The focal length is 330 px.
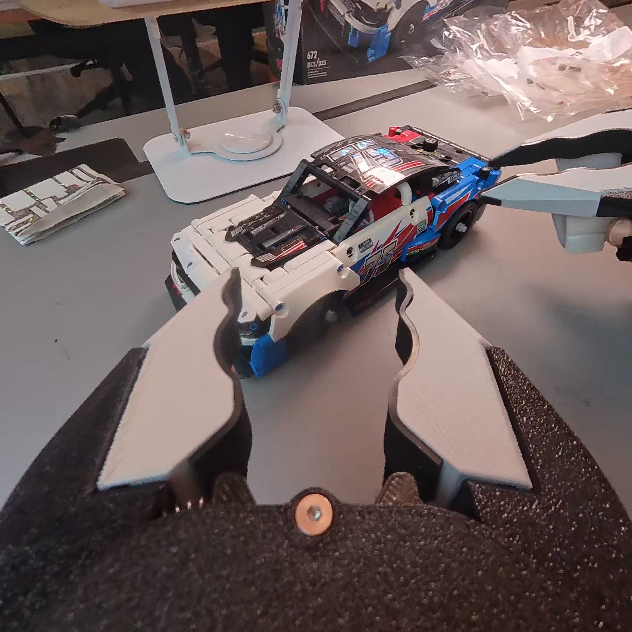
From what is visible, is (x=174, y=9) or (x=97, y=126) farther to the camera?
(x=97, y=126)

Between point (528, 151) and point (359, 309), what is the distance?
156mm

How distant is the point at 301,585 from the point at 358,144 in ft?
0.89

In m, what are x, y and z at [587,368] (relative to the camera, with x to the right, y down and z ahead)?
(0.181, 0.034, 0.213)

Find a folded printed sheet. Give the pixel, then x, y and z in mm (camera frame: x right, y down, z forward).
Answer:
(54, 202), at (-255, -112, 324)

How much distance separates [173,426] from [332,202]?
212 millimetres

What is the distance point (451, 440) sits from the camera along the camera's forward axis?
0.222ft

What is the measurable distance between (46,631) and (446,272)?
0.913 ft

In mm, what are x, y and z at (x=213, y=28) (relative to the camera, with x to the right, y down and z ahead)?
(-686, -1937, 2152)

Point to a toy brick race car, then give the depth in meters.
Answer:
[335,228], 0.222 meters

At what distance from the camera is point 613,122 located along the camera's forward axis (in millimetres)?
187

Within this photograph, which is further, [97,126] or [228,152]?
[97,126]

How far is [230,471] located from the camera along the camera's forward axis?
7.5 cm

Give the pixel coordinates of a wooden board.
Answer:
[196,7]

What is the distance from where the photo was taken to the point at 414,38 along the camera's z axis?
20.90 inches

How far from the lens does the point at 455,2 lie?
1.671 feet

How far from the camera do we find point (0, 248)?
301 mm

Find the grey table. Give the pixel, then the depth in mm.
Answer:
[61,337], 240 mm

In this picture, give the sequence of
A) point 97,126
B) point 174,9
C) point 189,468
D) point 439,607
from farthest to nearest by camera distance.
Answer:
point 97,126 → point 174,9 → point 189,468 → point 439,607

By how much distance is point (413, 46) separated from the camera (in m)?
0.54

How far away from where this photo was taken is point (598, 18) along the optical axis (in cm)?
46.0
